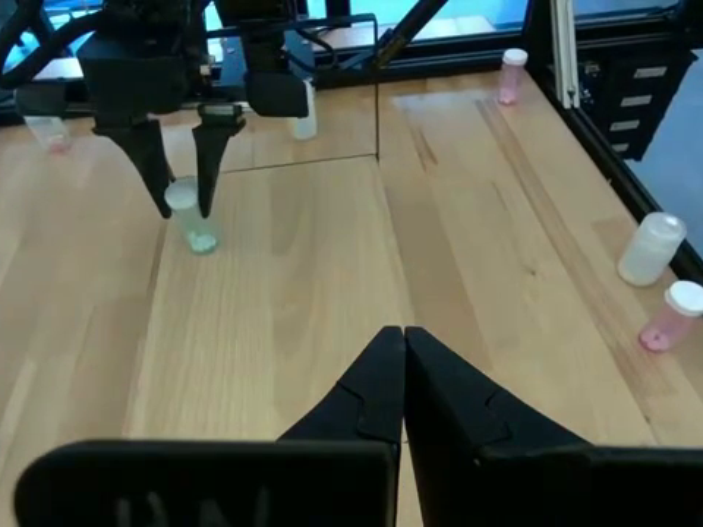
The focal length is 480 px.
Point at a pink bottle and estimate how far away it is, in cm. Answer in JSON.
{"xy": [689, 300], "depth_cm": 32.8}
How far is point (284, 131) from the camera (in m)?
0.586
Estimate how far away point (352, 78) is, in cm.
64.1
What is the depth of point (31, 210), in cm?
50.8
